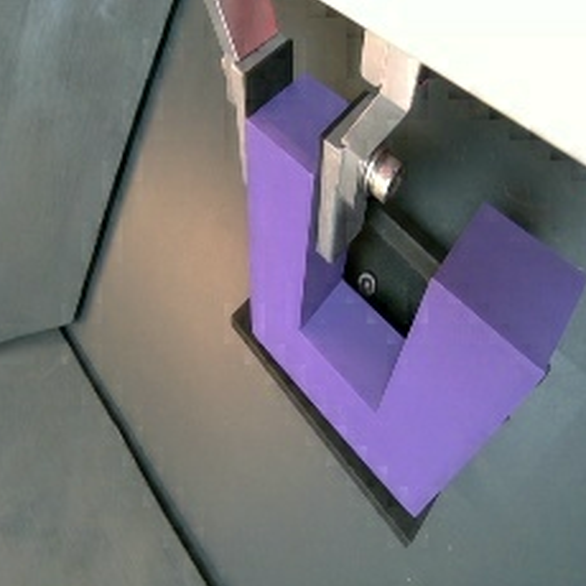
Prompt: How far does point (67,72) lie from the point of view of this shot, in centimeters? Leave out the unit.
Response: 26.6

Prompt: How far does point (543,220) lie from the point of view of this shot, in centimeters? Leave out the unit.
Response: 17.9

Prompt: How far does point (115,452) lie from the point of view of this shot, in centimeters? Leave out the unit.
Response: 31.3

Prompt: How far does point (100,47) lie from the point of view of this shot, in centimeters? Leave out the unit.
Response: 26.4

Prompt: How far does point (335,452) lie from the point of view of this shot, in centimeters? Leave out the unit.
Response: 19.4

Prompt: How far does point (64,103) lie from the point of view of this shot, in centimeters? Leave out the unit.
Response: 27.3

